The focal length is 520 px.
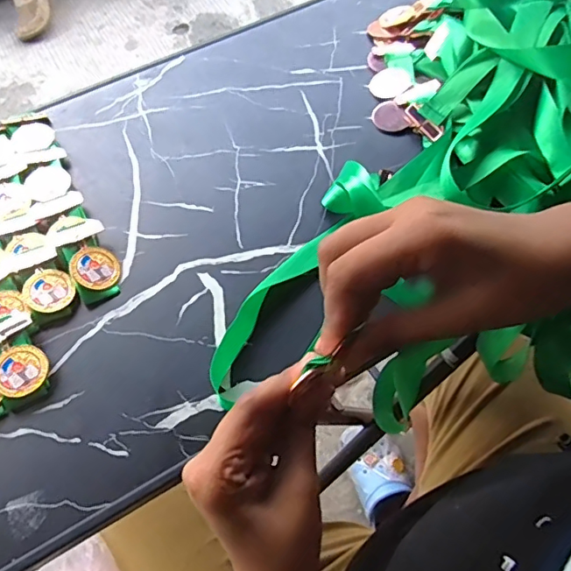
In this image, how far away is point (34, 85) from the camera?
1.681 m

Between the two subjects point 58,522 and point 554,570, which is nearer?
point 554,570

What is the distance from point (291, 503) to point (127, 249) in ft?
0.839

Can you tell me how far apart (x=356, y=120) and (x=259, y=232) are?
0.158 metres

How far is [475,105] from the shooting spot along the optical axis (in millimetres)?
464

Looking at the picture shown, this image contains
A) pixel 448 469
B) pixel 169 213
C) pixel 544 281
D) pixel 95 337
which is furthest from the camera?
pixel 448 469

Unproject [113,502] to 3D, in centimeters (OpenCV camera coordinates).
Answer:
(-11.2, 14.0, 33.6)

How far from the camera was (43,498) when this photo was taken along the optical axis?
33.7 centimetres

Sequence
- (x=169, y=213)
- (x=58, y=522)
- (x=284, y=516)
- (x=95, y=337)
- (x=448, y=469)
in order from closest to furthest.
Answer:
(x=284, y=516), (x=58, y=522), (x=95, y=337), (x=169, y=213), (x=448, y=469)

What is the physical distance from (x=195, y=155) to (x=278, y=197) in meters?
0.094

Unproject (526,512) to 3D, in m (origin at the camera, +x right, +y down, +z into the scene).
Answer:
(0.132, 0.125, 0.290)

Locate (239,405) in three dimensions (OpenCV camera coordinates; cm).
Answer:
(-2.4, 6.2, 26.9)

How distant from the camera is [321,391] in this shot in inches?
11.47

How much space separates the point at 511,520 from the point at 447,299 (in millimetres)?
145

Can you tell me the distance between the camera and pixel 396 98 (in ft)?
1.666

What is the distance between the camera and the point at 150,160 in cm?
48.1

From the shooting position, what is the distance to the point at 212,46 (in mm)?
563

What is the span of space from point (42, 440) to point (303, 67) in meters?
0.430

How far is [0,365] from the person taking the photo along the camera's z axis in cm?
36.9

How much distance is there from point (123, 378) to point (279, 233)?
6.75 inches

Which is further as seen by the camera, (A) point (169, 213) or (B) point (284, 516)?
(A) point (169, 213)

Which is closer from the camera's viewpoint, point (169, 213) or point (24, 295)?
point (24, 295)

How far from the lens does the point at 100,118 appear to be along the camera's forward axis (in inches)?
20.17
